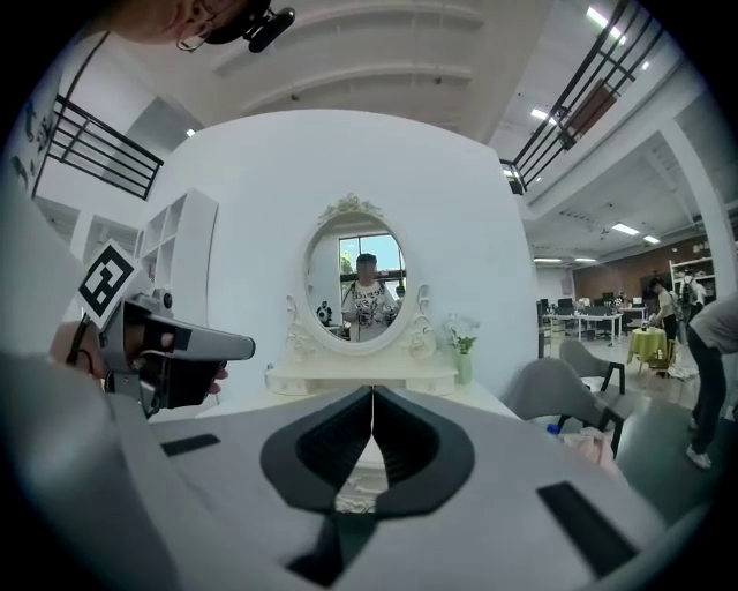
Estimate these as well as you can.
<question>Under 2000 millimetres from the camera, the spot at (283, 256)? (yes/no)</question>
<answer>yes</answer>
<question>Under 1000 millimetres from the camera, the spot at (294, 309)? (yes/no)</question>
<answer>yes</answer>
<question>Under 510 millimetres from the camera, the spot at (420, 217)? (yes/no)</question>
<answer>no</answer>
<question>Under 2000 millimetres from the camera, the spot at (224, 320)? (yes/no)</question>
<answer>yes</answer>
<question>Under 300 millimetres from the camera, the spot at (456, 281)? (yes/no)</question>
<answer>no</answer>
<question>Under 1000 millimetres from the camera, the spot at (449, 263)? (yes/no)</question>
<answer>yes</answer>
